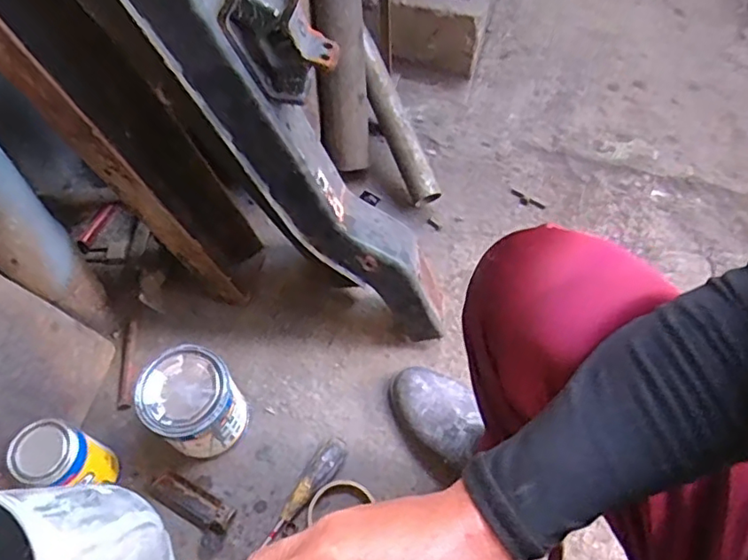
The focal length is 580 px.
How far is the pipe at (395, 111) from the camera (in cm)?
92.8
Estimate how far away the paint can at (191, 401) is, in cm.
71.0
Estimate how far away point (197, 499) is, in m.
0.698
